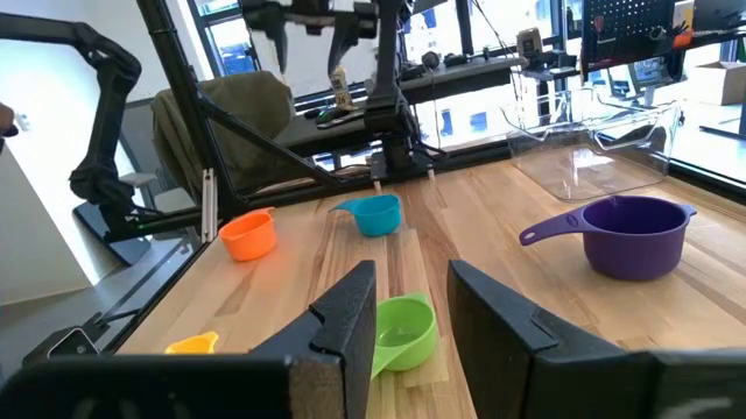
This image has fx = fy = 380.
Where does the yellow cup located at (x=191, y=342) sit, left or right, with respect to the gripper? Left, I think.
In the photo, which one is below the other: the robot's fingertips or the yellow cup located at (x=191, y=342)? In the photo, the yellow cup located at (x=191, y=342) is below the robot's fingertips.
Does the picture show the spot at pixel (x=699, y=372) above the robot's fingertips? No.
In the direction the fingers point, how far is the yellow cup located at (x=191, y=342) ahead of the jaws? I'd say 20.6 centimeters.
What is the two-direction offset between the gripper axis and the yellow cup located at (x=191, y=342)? You'd move 19.8 centimeters to the left and 19.8 centimeters down.
